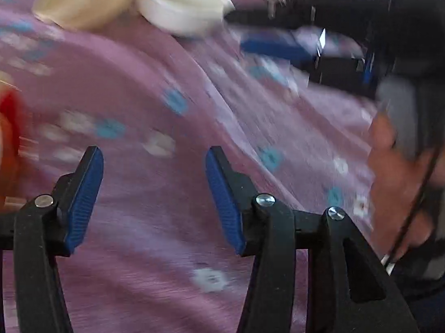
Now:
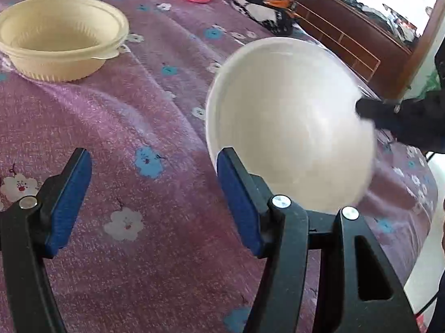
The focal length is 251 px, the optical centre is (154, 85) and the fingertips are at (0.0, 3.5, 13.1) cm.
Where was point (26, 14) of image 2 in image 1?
out of view
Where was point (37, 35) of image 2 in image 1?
[84, 4]
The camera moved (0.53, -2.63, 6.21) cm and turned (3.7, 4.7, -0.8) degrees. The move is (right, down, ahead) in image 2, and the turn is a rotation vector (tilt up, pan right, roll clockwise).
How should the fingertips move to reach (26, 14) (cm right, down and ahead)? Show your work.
In image 1: out of view, so can't triangulate
Estimated depth ≈ 26.3 cm
Right of the camera ≈ -15.3 cm
Down from the camera ≈ -8.6 cm
From the fingertips = (right, down, depth) − fingertips = (-15.3, -8.6, 26.3) − (0.0, 3.5, 13.1) = (-15.3, -12.1, 13.2) cm
Would the fingertips close on that exact spot? no
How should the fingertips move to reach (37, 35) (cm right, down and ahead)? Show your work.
In image 1: (84, 4)
Lens distortion: too large to triangulate
Estimated depth ≈ 27.7 cm
Right of the camera ≈ -14.3 cm
Down from the camera ≈ -6.2 cm
From the fingertips = (right, down, depth) − fingertips = (-14.3, -6.2, 27.7) − (0.0, 3.5, 13.1) = (-14.3, -9.7, 14.6) cm
Would the fingertips close on that exact spot? no
